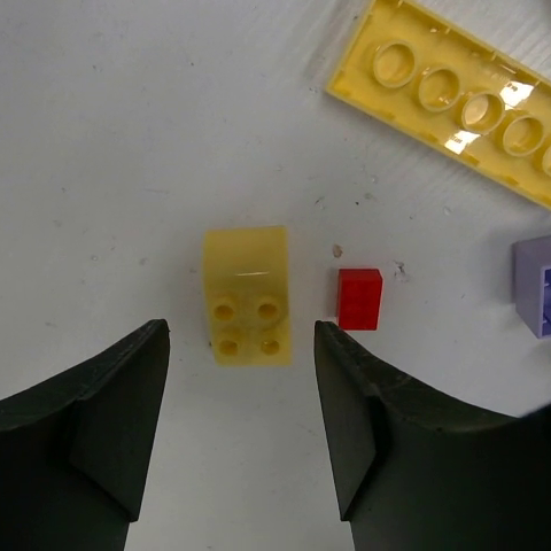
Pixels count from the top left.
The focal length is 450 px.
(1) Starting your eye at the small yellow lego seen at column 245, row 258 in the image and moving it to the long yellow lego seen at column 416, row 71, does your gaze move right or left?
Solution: Right.
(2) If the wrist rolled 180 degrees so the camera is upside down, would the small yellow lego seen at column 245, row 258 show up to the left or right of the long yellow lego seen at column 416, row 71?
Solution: Right.
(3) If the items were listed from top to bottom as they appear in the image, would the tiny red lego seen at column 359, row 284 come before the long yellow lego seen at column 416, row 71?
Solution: No.
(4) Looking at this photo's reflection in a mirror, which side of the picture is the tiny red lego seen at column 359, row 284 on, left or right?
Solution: Left.
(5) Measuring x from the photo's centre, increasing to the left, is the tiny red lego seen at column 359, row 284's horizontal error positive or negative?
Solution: Negative.
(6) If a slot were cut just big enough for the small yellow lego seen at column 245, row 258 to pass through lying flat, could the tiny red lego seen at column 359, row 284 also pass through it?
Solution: Yes.
